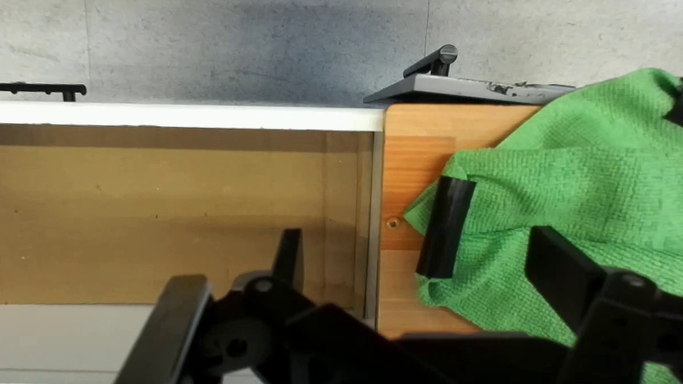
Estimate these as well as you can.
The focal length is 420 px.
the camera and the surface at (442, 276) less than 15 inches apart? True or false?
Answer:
True.
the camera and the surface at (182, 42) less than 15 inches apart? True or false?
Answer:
False.
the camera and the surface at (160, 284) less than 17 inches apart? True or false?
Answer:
True.
